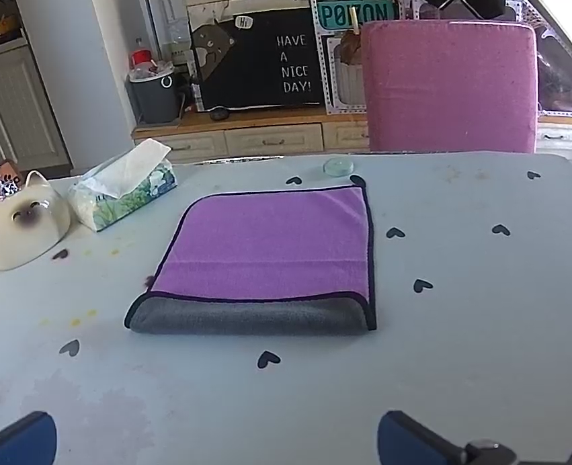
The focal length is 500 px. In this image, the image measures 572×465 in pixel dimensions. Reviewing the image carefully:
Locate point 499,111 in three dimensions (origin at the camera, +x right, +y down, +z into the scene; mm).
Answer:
(922, -533, 1972)

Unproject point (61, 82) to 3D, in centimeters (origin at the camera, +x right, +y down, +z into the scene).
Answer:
(-114.7, -82.2, 236.5)

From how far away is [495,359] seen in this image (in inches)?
19.38

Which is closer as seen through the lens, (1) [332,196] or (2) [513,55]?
(1) [332,196]

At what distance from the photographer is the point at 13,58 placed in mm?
2304

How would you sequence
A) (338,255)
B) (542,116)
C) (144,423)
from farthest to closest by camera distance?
(542,116) > (338,255) > (144,423)

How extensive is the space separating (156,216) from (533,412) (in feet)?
2.06

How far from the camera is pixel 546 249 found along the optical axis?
0.63 meters

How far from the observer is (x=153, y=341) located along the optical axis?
1.869 feet

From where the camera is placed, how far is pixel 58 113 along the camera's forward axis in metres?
2.48

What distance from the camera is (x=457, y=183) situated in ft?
2.60

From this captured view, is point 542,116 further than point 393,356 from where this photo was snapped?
Yes

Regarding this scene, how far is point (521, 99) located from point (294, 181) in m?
1.56

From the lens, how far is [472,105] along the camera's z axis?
6.468 feet

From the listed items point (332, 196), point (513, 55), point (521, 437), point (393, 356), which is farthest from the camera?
point (513, 55)

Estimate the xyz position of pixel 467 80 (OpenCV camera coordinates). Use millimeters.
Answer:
(762, -638, 1926)

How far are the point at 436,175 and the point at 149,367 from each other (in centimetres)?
55.5

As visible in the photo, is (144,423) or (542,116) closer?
(144,423)

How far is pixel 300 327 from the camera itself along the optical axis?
0.56 meters

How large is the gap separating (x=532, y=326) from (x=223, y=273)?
396mm

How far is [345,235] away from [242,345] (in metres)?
0.23

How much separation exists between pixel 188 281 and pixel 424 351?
31.6 cm

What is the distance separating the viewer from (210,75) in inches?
94.26
